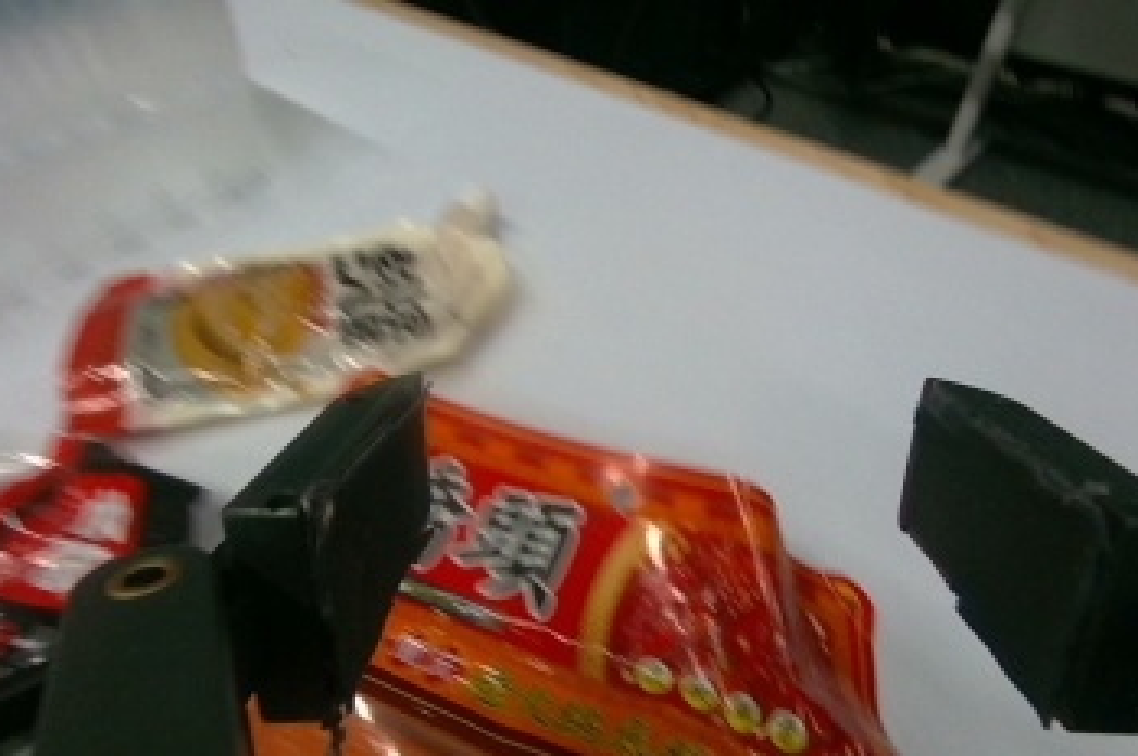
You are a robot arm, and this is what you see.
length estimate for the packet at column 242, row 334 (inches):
6
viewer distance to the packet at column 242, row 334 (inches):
10
